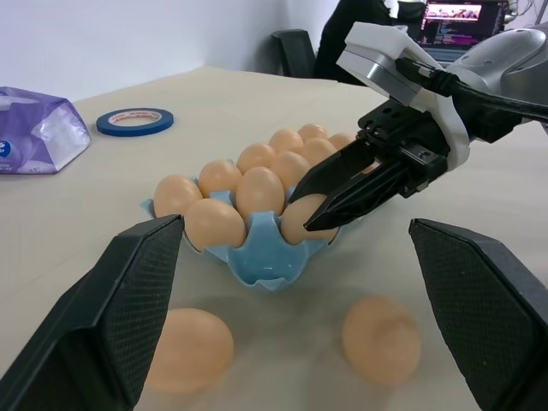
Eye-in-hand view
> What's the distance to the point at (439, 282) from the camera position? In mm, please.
86 mm
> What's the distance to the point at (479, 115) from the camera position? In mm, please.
203 mm
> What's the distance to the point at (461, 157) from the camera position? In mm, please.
202 mm
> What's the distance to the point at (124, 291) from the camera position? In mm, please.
63 mm
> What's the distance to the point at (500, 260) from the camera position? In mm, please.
69 mm
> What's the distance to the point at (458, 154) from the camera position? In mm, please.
201 mm
